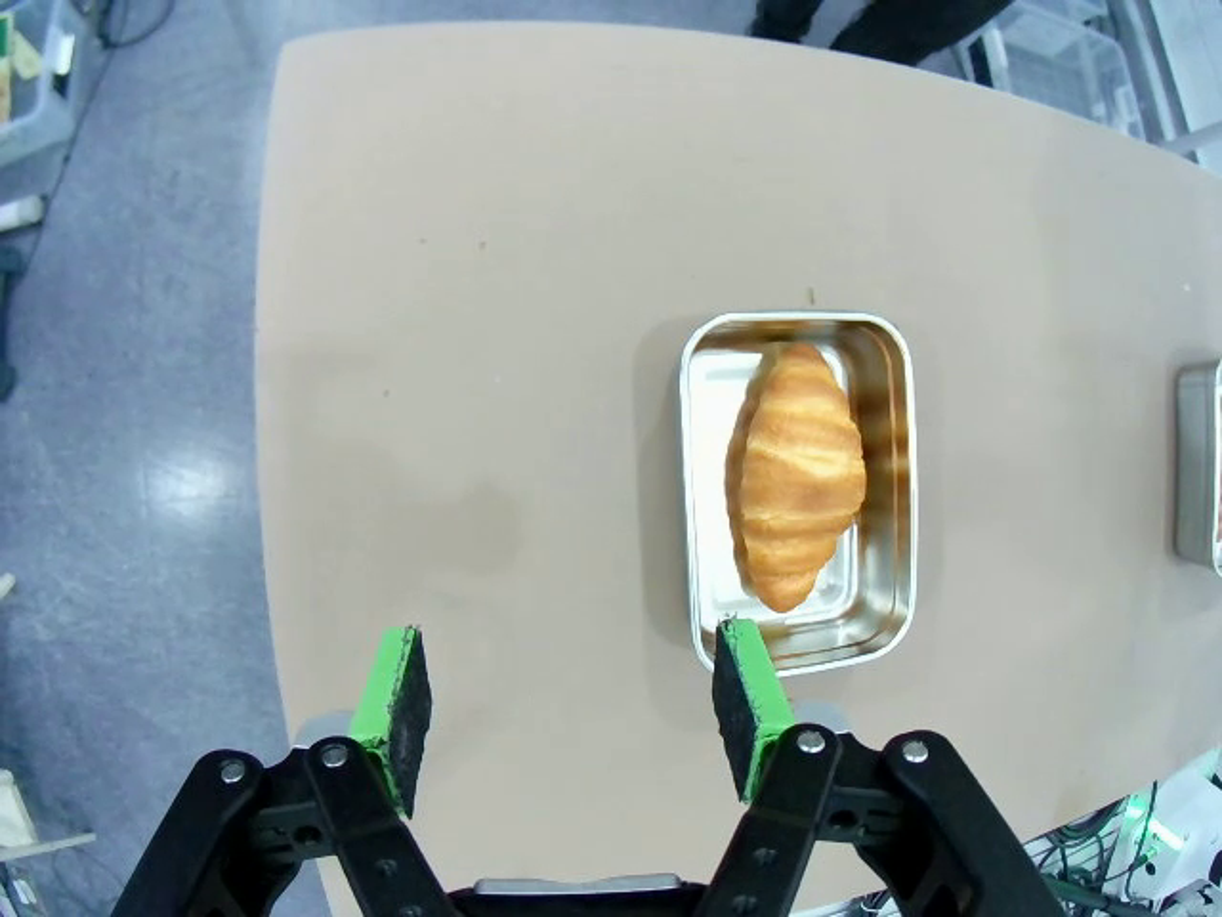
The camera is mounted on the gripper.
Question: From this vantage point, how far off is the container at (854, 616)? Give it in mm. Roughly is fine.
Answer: 391

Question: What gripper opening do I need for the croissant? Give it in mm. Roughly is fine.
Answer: 76

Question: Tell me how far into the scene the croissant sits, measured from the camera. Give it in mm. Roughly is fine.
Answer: 345

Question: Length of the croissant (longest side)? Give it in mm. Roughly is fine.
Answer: 133

